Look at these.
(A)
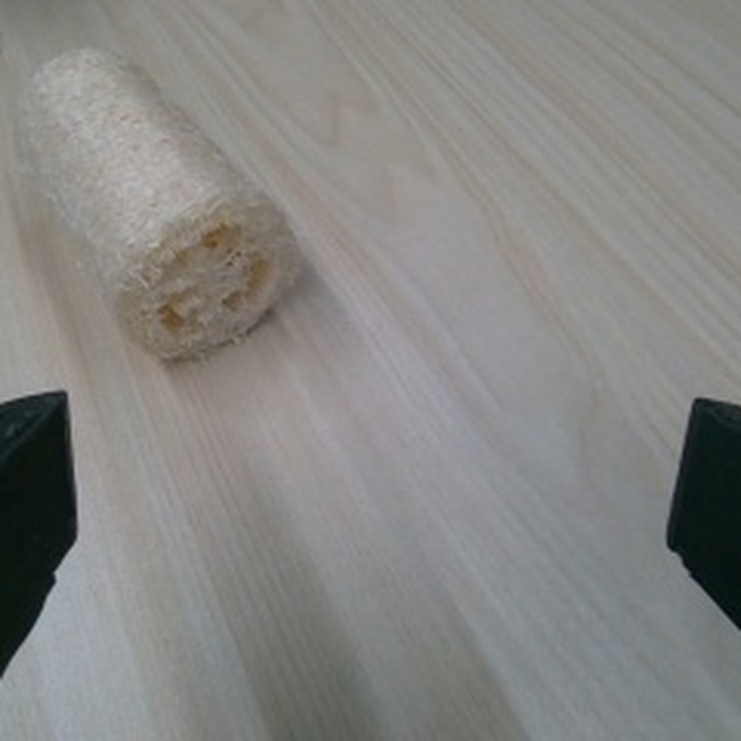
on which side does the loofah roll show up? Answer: left
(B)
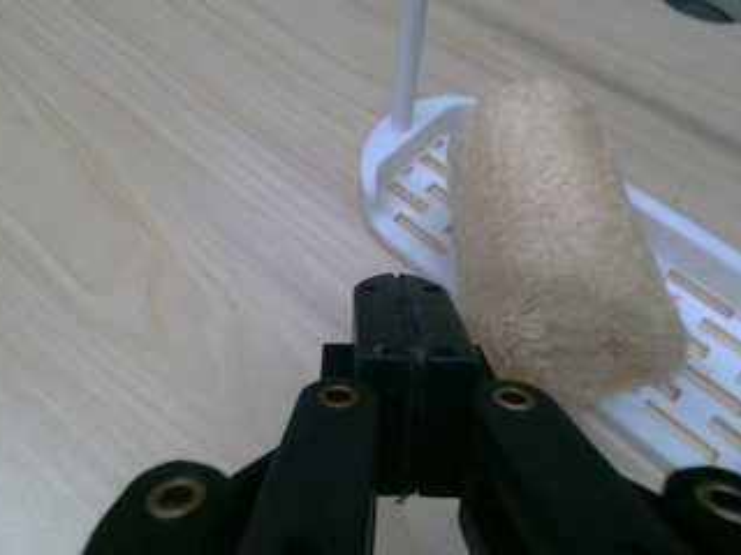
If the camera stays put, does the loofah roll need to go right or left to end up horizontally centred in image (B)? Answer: left
